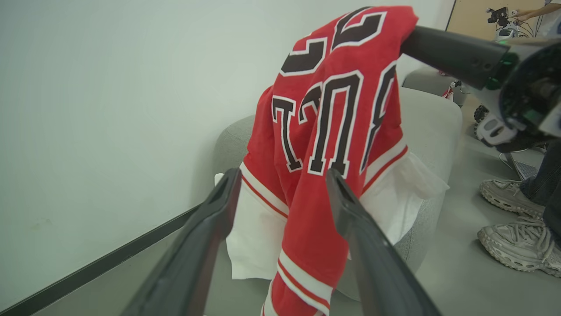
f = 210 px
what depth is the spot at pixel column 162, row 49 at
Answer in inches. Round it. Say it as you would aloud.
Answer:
Eighteen inches.
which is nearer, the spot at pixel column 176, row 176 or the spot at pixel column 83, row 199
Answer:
The spot at pixel column 83, row 199.
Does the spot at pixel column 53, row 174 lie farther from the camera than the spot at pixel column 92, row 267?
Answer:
Nope.
